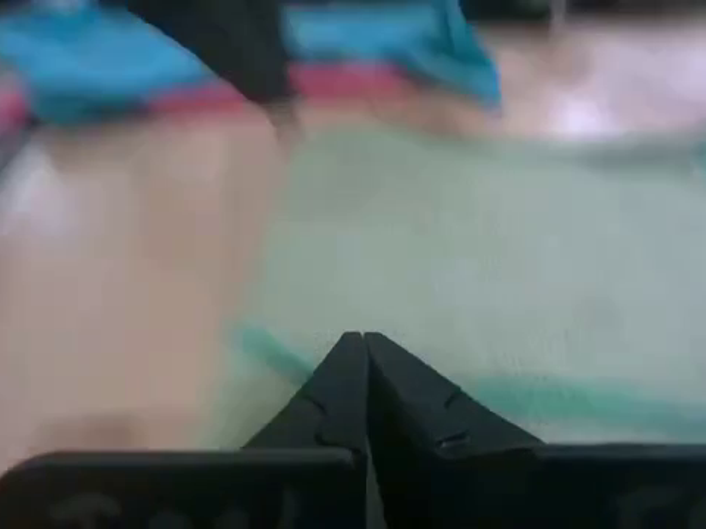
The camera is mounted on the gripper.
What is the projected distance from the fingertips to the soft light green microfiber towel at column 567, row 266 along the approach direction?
0.079 m

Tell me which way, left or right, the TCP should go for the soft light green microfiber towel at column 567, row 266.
right

